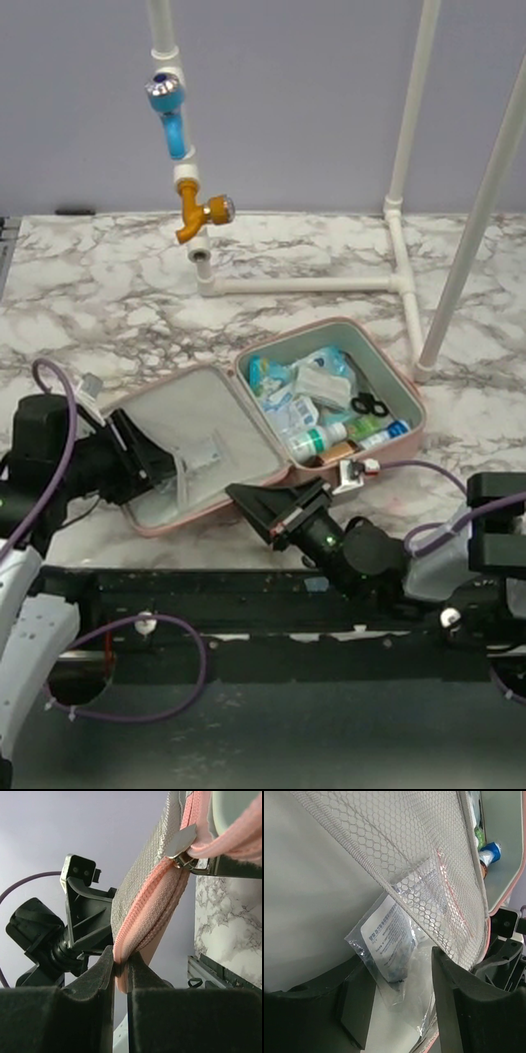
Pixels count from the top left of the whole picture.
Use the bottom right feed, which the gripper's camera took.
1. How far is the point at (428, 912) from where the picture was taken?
14.3 centimeters
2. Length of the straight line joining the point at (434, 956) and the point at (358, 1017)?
5.2 centimeters
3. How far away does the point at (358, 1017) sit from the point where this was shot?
10.3 centimeters
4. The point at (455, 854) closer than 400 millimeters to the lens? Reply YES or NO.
YES
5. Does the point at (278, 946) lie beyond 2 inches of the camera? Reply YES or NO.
YES
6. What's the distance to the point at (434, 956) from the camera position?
12.4 centimeters
